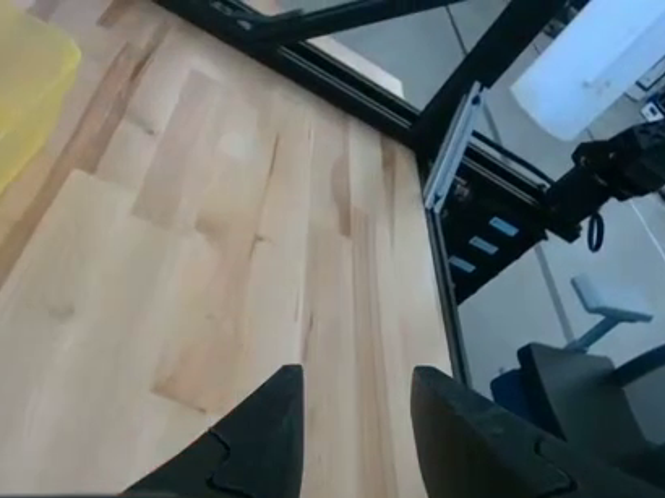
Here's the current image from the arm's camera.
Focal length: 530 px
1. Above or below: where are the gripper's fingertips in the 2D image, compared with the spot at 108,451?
Above
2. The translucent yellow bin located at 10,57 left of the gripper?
Yes
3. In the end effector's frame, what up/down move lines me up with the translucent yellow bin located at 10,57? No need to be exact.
0.08 m up
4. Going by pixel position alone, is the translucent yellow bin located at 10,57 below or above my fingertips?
Above
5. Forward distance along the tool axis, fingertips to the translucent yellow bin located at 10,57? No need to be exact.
0.24 m
